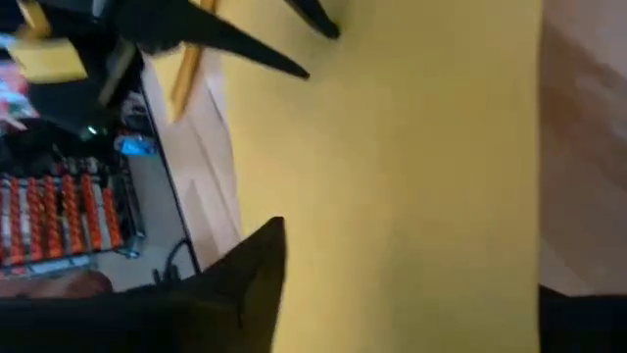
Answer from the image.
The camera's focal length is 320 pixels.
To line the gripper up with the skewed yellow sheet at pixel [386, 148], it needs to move 24 mm to the right.
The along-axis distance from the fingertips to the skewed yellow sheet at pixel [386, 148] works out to 50 mm.
